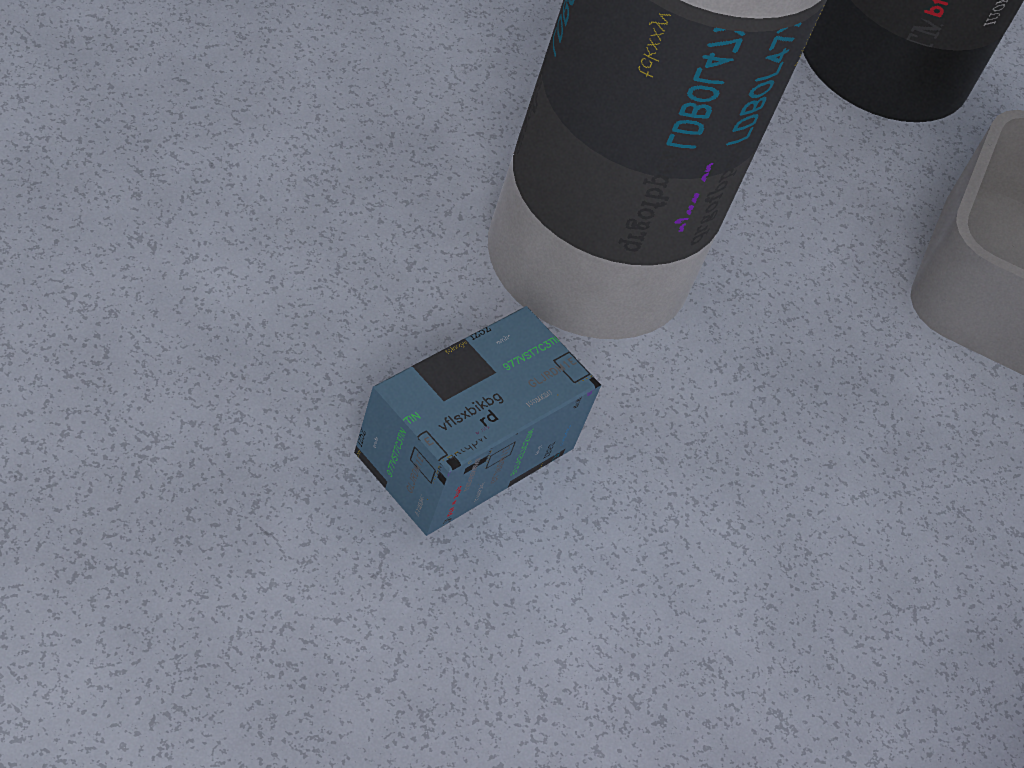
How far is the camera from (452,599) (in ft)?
1.888

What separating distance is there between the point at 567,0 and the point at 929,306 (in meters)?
0.197

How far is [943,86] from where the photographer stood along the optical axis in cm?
75.1

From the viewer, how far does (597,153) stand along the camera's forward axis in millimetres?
591

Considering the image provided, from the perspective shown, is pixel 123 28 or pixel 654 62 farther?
pixel 123 28

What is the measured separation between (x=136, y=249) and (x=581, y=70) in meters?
0.165

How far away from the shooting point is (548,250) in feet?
2.068

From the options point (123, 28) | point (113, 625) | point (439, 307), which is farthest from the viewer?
point (123, 28)

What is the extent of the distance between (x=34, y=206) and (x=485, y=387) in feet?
0.565

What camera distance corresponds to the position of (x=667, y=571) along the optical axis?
60.0cm

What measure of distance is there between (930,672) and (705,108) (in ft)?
0.637

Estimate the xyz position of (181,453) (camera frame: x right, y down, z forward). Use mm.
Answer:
(-103, 22, 585)

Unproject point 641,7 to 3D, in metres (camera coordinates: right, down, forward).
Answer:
(0.038, -0.110, 0.546)

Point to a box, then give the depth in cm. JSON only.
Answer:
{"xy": [475, 418], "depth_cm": 57.3}

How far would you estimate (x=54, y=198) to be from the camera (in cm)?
63.6

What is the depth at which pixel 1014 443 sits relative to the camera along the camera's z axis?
2.195 feet

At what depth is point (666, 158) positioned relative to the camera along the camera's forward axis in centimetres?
58.4

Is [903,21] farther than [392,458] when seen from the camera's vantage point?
Yes
